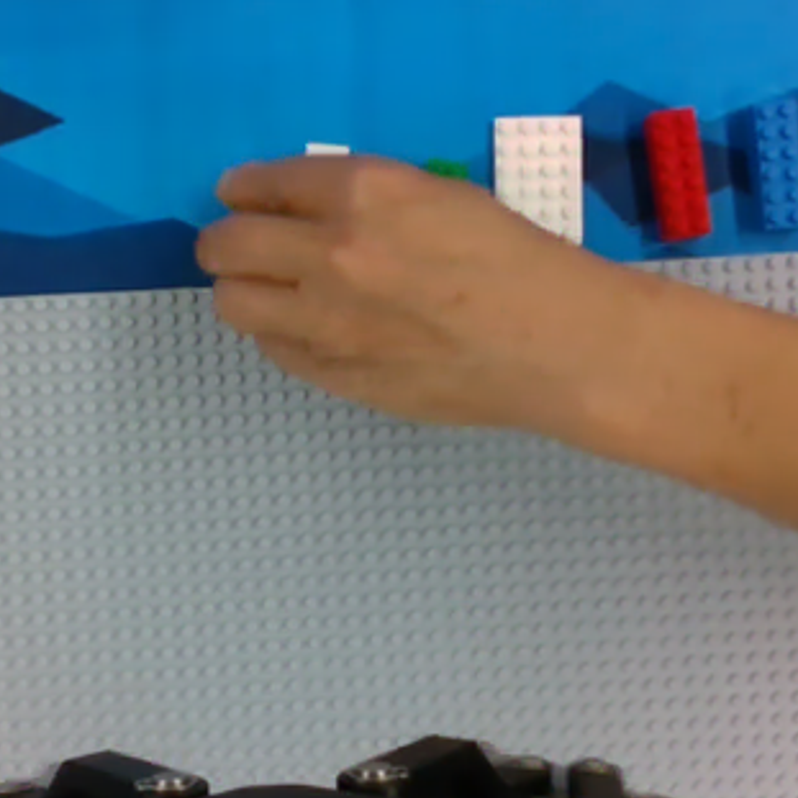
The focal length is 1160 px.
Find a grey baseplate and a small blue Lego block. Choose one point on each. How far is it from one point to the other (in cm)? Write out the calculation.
Grey baseplate: pixel (214, 576), depth ~ 44.3 cm
Small blue Lego block: pixel (778, 165), depth ~ 44.2 cm
Gap in the image plane ~ 26.6 cm
Depth gap = 44.3 - 44.2 = 0.1 cm
Total distance = sqrt(gap in the image plane**2 + depth gap**2) = sqrt(26.6**2 + 0.1**2) = 26.6 cm
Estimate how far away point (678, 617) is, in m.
0.45
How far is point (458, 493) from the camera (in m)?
0.45
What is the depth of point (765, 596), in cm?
44.7
